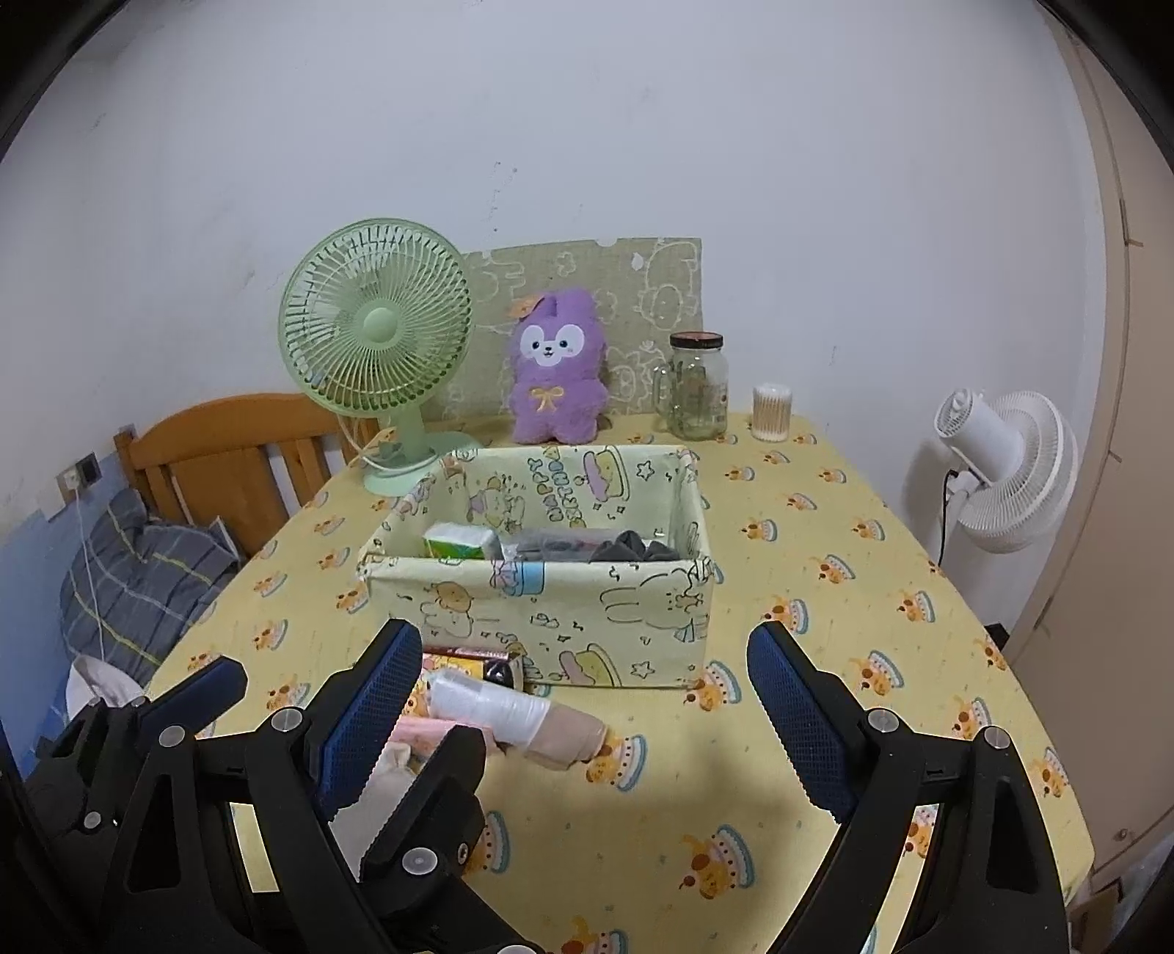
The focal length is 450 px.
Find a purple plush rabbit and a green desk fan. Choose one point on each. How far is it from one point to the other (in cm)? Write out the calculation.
Purple plush rabbit: at (556, 346), depth ≈ 58.5 cm
Green desk fan: at (376, 310), depth ≈ 37.8 cm
Gap across the image ≈ 16.6 cm
Depth gap = 58.5 - 37.8 = 20.7 cm
Straight-line distance = sqrt(gap across the image^2 + depth gap^2) = sqrt(16.6^2 + 20.7^2) = 26.5 cm
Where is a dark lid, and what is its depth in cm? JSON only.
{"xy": [682, 339], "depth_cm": 54.5}
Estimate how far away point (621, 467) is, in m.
0.35
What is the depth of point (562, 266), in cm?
60.7
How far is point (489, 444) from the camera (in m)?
0.64
